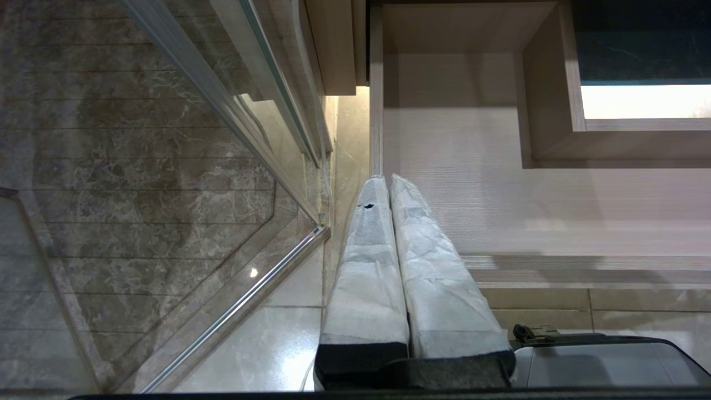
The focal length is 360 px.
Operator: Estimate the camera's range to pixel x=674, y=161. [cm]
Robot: 57.2 centimetres
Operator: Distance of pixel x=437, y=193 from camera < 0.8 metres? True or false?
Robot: true
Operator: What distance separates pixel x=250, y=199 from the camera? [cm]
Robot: 84.9 centimetres
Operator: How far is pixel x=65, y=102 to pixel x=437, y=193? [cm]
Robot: 97.7 centimetres
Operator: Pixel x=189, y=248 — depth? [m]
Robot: 0.820 metres
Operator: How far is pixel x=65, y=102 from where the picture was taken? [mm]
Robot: 925 millimetres
